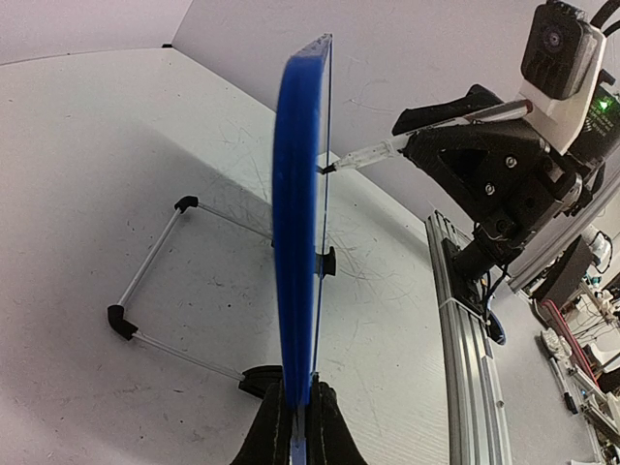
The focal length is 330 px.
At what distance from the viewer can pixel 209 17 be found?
646 mm

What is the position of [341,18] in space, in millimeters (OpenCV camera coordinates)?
(82, -429, 587)

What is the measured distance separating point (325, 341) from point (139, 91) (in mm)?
436

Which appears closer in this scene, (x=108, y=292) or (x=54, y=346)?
(x=54, y=346)

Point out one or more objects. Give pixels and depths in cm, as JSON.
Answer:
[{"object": "marker", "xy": [373, 153], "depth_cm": 15.4}]

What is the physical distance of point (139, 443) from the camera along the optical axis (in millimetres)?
146

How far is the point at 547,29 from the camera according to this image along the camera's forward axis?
0.12 meters

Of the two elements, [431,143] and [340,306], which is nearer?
[431,143]

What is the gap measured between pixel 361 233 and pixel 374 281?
97mm

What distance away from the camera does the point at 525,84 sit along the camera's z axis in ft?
0.52

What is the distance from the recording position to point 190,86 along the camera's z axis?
0.55 m

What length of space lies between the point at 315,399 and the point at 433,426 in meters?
0.28

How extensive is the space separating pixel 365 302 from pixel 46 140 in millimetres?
395

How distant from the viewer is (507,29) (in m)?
0.50

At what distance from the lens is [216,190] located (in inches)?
14.40

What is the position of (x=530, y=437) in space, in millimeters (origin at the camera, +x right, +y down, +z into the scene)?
(333, 307, 331)

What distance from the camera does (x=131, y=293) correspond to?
0.710 feet

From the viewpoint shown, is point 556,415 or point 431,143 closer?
point 431,143
